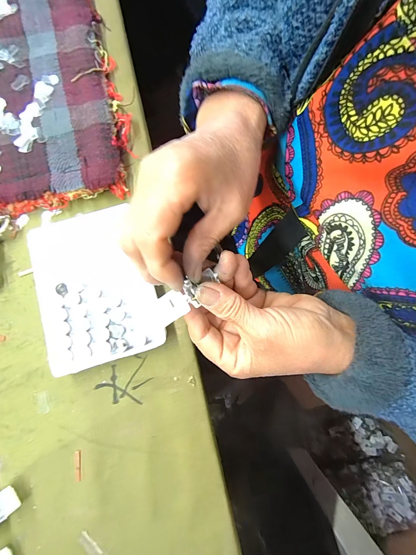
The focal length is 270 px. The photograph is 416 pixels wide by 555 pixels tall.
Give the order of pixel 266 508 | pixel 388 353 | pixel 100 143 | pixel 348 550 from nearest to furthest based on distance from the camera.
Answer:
1. pixel 388 353
2. pixel 100 143
3. pixel 348 550
4. pixel 266 508

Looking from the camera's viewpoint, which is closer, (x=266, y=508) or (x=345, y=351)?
(x=345, y=351)

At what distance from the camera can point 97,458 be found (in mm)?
215

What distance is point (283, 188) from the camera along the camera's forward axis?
28.3 cm

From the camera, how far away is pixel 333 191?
0.21 m

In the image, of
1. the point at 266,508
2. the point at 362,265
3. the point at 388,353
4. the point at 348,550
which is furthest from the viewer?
the point at 266,508

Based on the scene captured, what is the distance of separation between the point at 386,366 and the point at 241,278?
0.373 feet

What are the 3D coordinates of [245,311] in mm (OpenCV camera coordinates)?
(26, 24, 189)

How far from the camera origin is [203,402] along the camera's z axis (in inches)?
8.79

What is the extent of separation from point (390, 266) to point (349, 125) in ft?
0.34

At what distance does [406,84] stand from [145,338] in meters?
0.24

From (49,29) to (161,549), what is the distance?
49.3cm

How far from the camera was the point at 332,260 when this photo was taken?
0.25m

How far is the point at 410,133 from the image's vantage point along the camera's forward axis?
0.16 metres

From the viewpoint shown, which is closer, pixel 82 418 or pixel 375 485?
pixel 82 418

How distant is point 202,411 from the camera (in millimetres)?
222

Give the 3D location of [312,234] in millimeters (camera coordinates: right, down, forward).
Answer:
(100, -41, 260)

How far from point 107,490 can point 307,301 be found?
8.51 inches

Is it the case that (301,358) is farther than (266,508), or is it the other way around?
(266,508)

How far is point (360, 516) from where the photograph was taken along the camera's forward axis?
24.89 inches

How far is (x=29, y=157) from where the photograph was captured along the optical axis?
0.25 metres

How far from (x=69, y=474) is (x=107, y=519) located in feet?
0.15

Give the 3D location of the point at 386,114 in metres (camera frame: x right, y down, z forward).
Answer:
(0.109, -0.100, 0.165)
